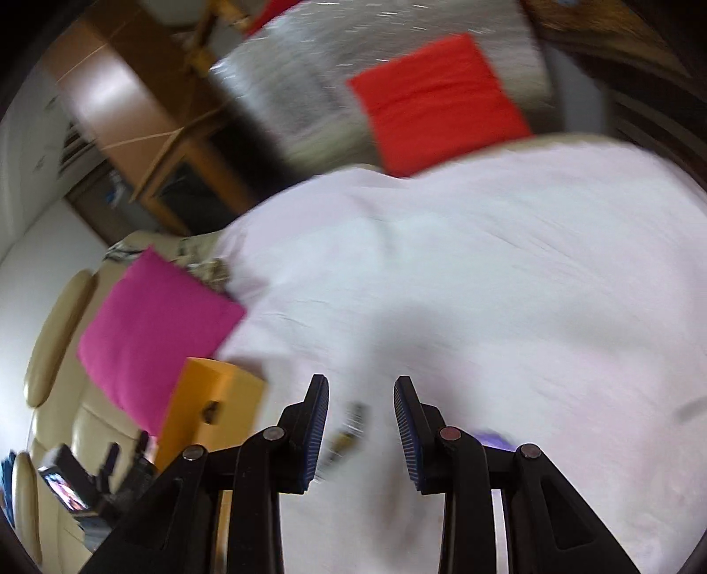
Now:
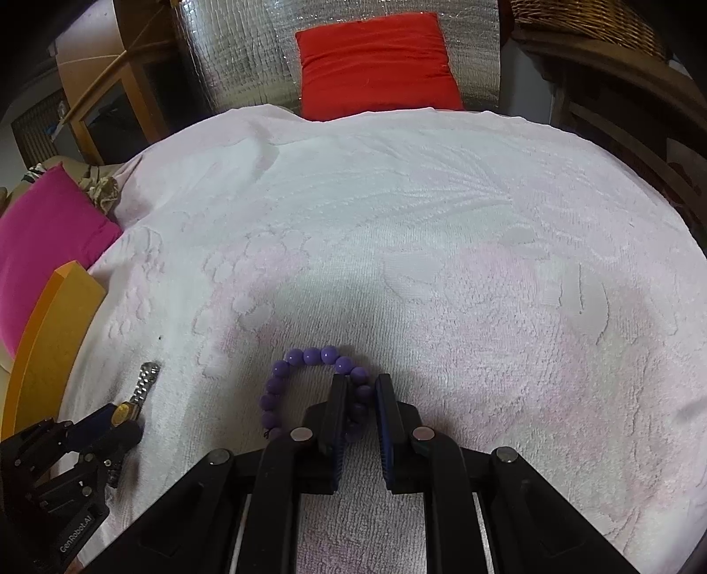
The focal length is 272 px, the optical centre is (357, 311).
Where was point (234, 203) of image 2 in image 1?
[384, 301]
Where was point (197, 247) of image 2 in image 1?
[367, 350]
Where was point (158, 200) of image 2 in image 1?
[277, 276]
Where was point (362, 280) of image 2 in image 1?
[519, 385]
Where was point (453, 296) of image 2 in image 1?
[574, 389]
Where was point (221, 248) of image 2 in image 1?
[396, 355]
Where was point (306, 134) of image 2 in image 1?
[414, 206]
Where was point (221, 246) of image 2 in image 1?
[394, 352]
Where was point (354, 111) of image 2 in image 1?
[438, 159]
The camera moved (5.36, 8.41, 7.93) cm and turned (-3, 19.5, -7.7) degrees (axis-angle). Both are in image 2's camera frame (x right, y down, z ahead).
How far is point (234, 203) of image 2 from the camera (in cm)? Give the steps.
Same point in image 1: (384, 301)
Lens distortion: too large to triangulate
Depth by eye ≈ 25.7 cm
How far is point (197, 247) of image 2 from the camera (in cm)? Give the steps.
Same point in image 1: (367, 350)
Lens distortion: too large to triangulate
Depth by eye ≈ 22.1 cm
